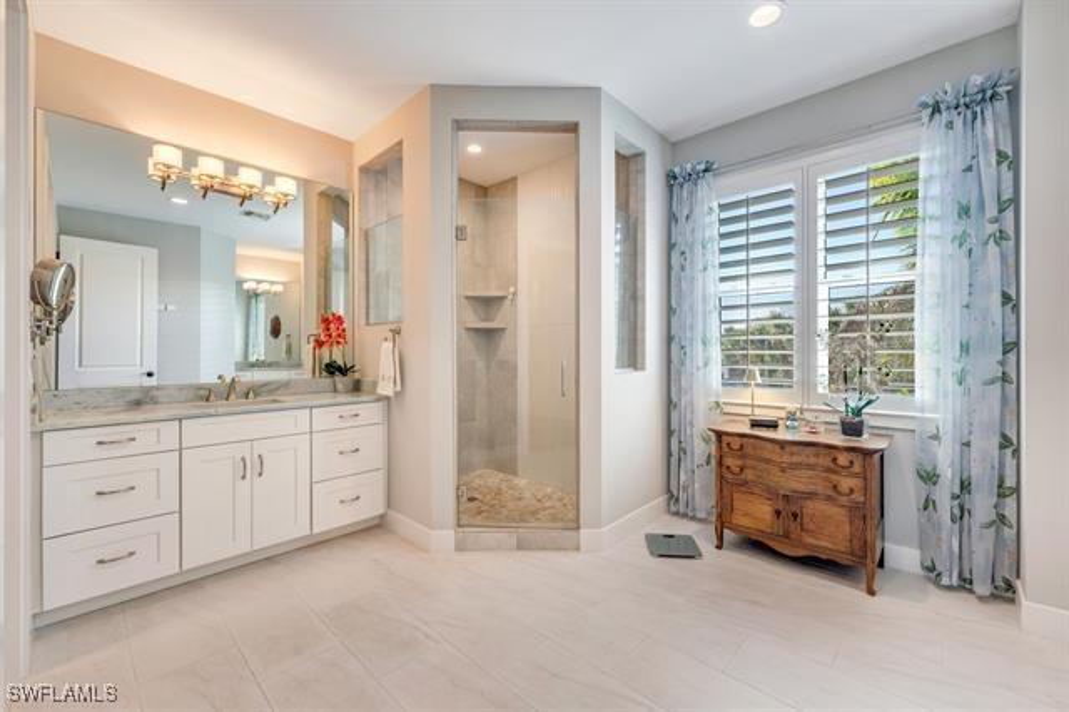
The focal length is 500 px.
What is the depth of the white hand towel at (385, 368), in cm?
322.7
